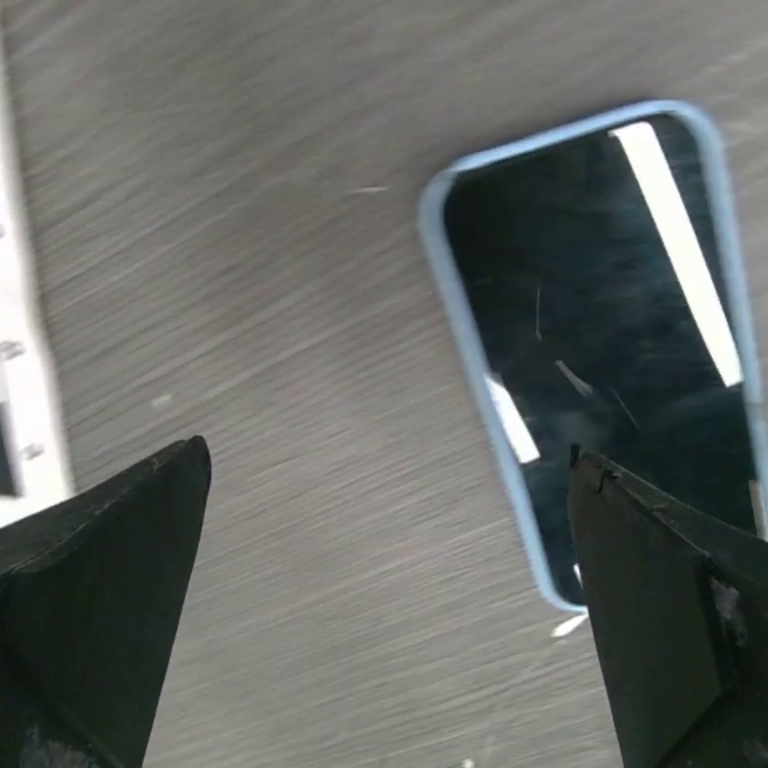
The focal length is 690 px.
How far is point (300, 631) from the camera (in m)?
0.260
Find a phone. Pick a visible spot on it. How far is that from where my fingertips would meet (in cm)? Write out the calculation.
Where the fingertips would meet: pixel (383, 464), depth ≈ 14.9 cm
Phone: pixel (580, 228), depth ≈ 18.6 cm
Forward = object depth - fingertip depth = 18.6 - 14.9 = 3.7 cm
Right of the fingertips ≈ 5.2 cm
Down from the fingertips ≈ -5.9 cm
Total distance = √(forward² + right² + down²) = √(3.7² + 5.2² + (-5.9)²) = 8.7 cm
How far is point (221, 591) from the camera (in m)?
0.255
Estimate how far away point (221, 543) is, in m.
0.246
